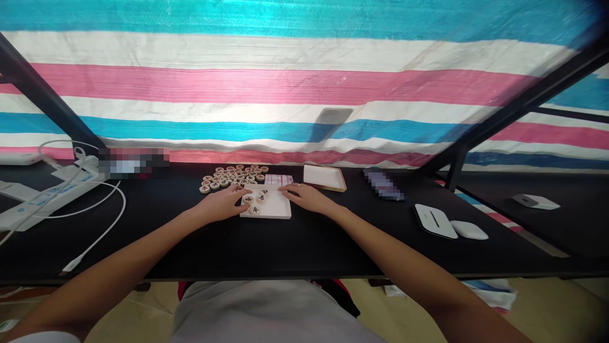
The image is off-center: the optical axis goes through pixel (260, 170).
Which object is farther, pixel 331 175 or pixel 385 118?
pixel 331 175

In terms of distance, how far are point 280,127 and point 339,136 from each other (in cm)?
18.7

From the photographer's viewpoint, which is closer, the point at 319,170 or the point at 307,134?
the point at 307,134

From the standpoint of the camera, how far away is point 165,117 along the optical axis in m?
0.355

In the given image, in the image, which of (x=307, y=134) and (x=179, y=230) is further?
(x=307, y=134)

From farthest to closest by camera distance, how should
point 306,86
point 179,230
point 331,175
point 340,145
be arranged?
point 331,175, point 340,145, point 306,86, point 179,230

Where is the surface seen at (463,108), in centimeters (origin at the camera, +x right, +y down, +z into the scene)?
(49.2, -20.1, 36.6)

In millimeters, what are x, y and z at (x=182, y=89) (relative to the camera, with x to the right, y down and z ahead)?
(-153, -220, 305)

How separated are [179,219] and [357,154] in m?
0.574

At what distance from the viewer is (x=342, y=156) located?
53.4 centimetres

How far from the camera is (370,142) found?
1.513ft

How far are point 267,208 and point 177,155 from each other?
0.377m

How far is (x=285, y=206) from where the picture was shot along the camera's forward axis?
14.96 inches

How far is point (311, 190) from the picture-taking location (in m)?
0.362

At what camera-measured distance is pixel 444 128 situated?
0.411 meters

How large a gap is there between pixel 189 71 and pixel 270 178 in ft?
1.219

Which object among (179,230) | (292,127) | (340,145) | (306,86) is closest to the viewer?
(179,230)

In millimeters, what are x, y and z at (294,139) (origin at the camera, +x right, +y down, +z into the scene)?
(101, -121, 426)

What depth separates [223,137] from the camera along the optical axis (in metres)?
0.429

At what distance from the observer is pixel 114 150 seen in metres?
0.581

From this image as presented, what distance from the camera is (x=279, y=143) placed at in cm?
44.4

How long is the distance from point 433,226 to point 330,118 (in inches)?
16.59

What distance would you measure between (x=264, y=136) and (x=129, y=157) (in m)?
0.566
